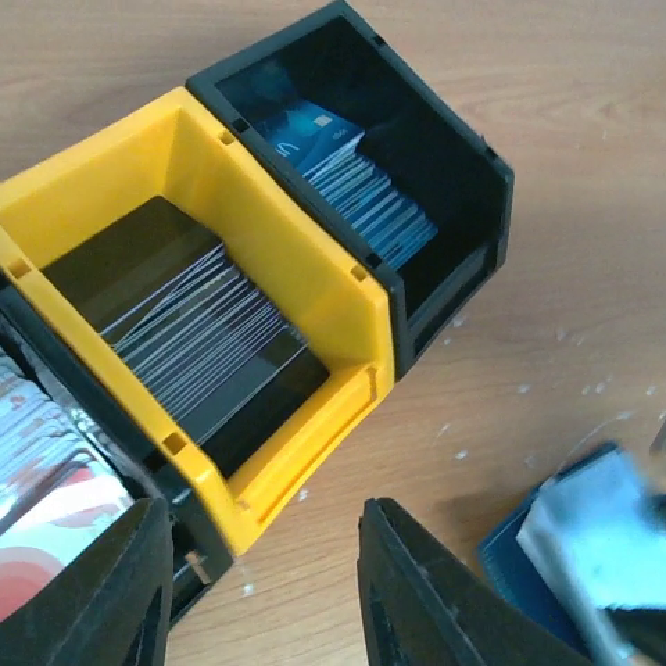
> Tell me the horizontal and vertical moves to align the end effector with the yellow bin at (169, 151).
Left 4.9 centimeters, up 4.0 centimeters.
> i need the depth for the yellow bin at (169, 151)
About 28.0 centimeters.
